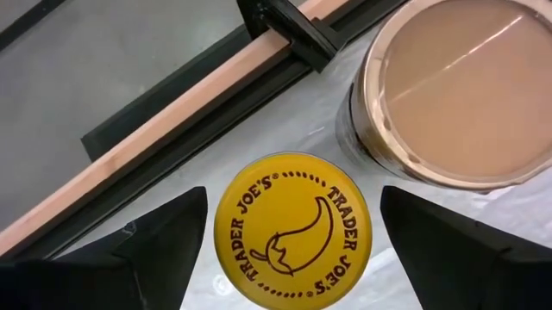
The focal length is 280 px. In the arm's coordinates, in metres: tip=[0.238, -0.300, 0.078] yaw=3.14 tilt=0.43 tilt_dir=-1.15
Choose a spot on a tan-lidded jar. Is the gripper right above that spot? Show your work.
Tan-lidded jar: at (445, 111)
Where the gripper would land: (301, 202)
Error right in the picture: about 0.043 m
Error up in the picture: about 0.030 m
Picture right, in the arm's axes = (cos(yaw), sin(yaw)) = (cos(3.14), sin(3.14)) = (-1.000, 0.002)
Picture up, in the arm's axes = (-sin(yaw), cos(yaw)) = (-0.002, -1.000)
Move = error right * picture right + error up * picture up = 0.043 * (-1.000, 0.002) + 0.030 * (-0.002, -1.000) = (-0.043, -0.030) m
Target = tip + move = (0.238, -0.300) + (-0.043, -0.030) = (0.195, -0.330) m
Distance to move = sqrt((-0.043)^2 + (-0.030)^2) = 0.052 m
Lined up (within 0.02 m)? 0.052 >= 0.02, so no
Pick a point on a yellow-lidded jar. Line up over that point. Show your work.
Yellow-lidded jar: at (294, 227)
Where the gripper would land: (301, 202)
Error right in the picture: about 0.000 m
Error up in the picture: about -0.004 m
Picture right, in the arm's axes = (cos(yaw), sin(yaw)) = (cos(3.14), sin(3.14)) = (-1.000, 0.002)
Picture up, in the arm's axes = (-sin(yaw), cos(yaw)) = (-0.002, -1.000)
Move = error right * picture right + error up * picture up = 0.000 * (-1.000, 0.002) + (-0.004) * (-0.002, -1.000) = (0.000, 0.004) m
Target = tip + move = (0.238, -0.300) + (0.000, 0.004) = (0.238, -0.296) m
Distance to move = sqrt(0.000^2 + 0.004^2) = 0.004 m
Lined up before the move (within 0.02 m)? 0.004 < 0.02, so yes
